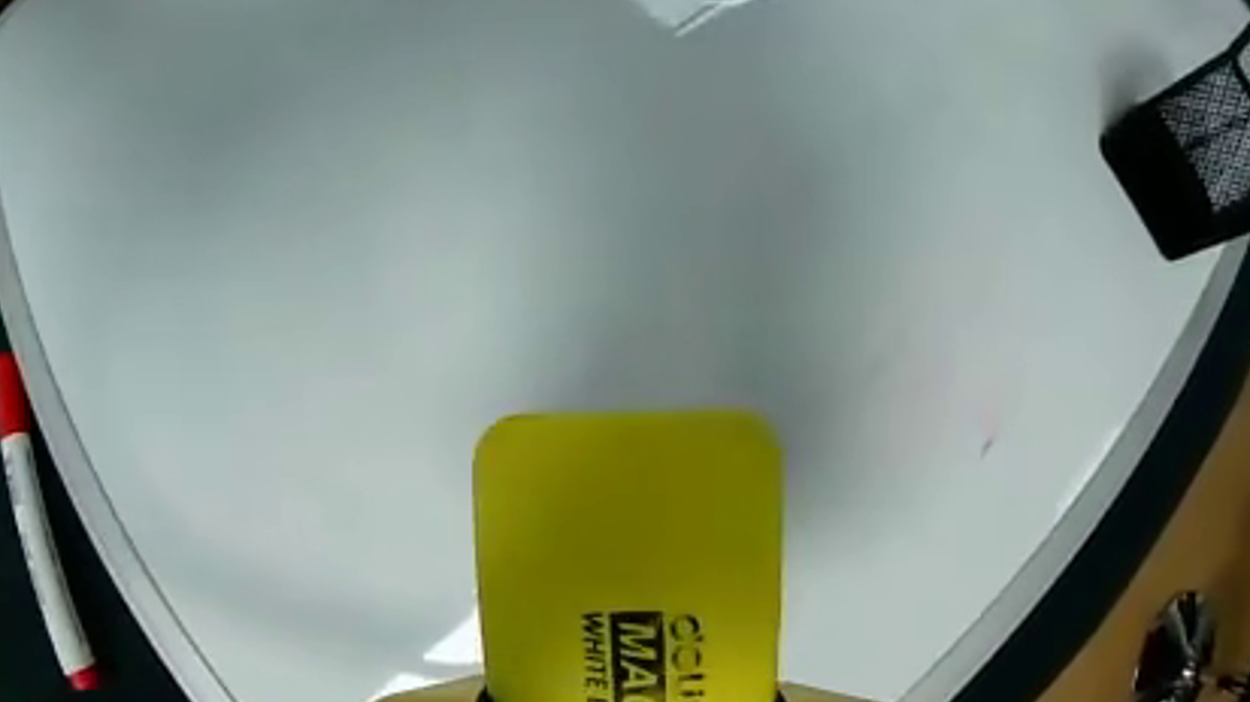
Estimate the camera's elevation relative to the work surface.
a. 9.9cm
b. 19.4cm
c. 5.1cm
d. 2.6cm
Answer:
b.
